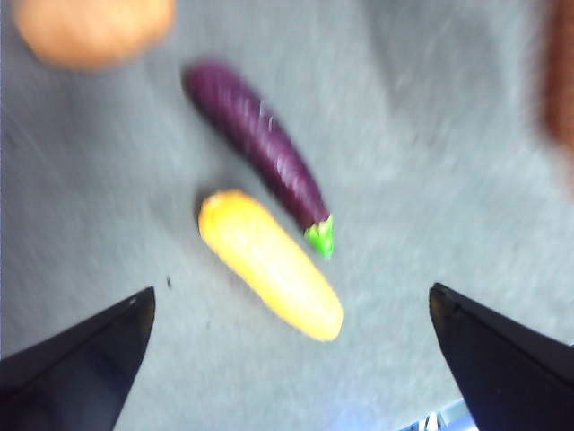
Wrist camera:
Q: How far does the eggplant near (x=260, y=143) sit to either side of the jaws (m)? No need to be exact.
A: About 0.02 m left.
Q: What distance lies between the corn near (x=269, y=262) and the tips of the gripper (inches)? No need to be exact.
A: Close to 5 in.
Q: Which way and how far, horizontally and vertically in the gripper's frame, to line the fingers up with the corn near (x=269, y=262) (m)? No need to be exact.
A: You'd move 0.02 m left and 0.05 m down.
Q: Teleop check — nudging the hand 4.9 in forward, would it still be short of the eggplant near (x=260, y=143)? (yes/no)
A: Yes
